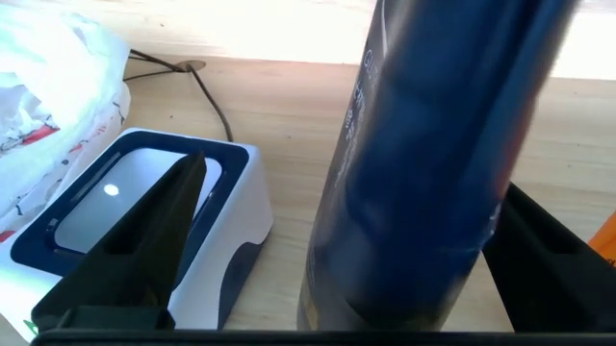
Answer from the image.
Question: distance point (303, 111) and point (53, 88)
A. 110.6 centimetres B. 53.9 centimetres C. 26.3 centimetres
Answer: C. 26.3 centimetres

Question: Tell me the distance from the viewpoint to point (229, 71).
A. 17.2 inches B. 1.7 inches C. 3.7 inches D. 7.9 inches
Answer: A. 17.2 inches

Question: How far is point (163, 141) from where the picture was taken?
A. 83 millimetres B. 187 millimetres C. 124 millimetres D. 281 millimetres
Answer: B. 187 millimetres

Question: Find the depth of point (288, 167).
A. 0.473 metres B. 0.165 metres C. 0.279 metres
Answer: C. 0.279 metres

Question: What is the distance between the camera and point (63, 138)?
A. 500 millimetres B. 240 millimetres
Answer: B. 240 millimetres

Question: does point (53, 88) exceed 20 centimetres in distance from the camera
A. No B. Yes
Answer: B. Yes

